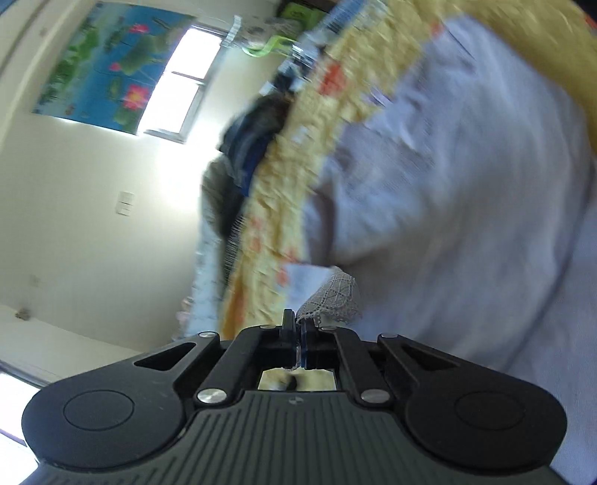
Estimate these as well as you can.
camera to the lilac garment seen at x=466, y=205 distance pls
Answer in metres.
0.190 metres
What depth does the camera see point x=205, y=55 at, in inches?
72.4 inches
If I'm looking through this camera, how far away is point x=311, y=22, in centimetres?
159.0 centimetres
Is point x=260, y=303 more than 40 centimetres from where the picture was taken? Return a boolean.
true
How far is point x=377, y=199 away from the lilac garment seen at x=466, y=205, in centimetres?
11.8 centimetres
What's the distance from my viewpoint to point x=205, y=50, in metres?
1.827 metres
